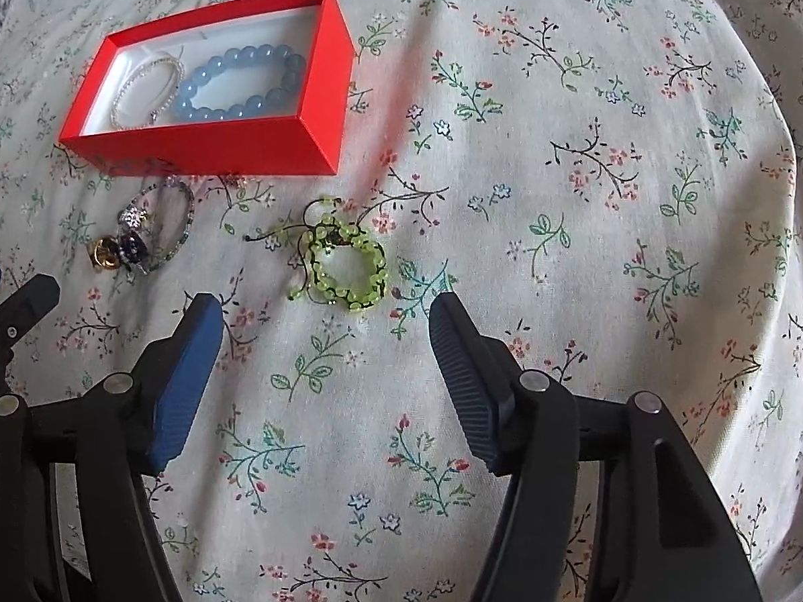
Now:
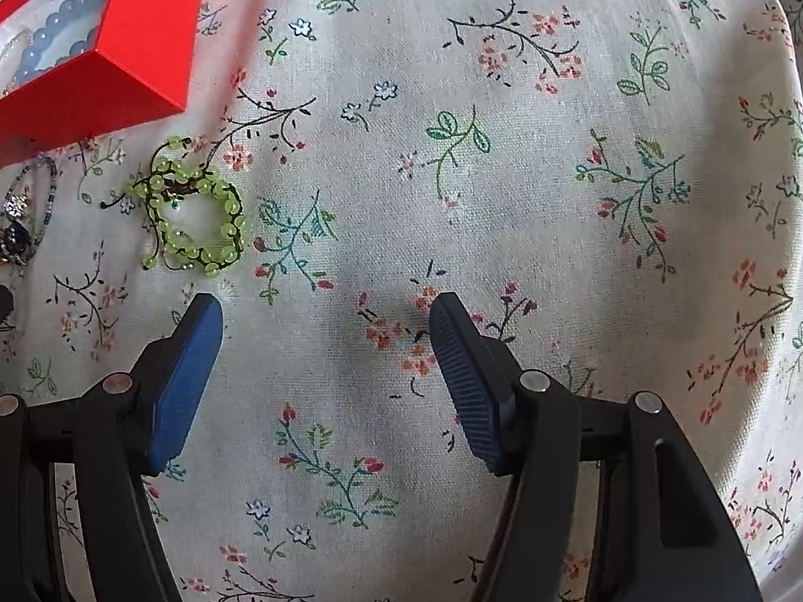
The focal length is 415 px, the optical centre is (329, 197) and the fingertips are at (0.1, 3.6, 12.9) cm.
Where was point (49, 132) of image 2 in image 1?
[196, 162]
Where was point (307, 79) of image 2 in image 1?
[444, 171]
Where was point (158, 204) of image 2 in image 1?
[317, 249]
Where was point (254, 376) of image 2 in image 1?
[379, 393]
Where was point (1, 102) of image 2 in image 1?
[161, 129]
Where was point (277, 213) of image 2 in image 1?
[413, 271]
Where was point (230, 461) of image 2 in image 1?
[346, 460]
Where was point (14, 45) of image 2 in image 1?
[154, 69]
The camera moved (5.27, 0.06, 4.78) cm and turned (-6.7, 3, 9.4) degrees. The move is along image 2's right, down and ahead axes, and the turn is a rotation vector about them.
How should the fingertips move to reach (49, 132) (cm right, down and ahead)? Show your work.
Match in image 1: (196, 162)
Lens distortion: too large to triangulate
Depth ≈ 18.0 cm
Right of the camera ≈ -14.8 cm
Down from the camera ≈ -3.4 cm
From the fingertips = (right, down, depth) − fingertips = (-14.8, -3.4, 18.0) − (0.1, 3.6, 12.9) = (-14.9, -7.0, 5.1) cm
Is that point where the fingertips would close? no
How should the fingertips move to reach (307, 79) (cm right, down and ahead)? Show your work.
Match in image 1: (444, 171)
Lens distortion: small
Without the rotation = (444, 171) rotated by (6.7, -3, -9.4) degrees = (413, 106)
Parallax in x = 413 − 307 = 106 px
Pixels from centre = 413 − 329 = 84 px
Depth = (focal length × move right − pixels from centre × move ahead) ÷ parallax = (415 × 5.27 − 84 × 4.78) ÷ 106 = (2187.05 − 401.52) ÷ 106 = 1785.53 ÷ 106 = 16.8 cm
Right of the camera = (x − centre x) × depth ÷ focal length = (307 − 329) × 16.8 ÷ 415 = -0.9 cm
Down from the camera = (y − centre y) × depth ÷ focal length = (79 − 197) × 16.8 ÷ 415 = -4.8 cm
From the fingertips = (right, down, depth) − fingertips = (-0.9, -4.8, 16.8) − (0.1, 3.6, 12.9) = (-1.0, -8.4, 3.9) cm
Is that point where the fingertips would close? no
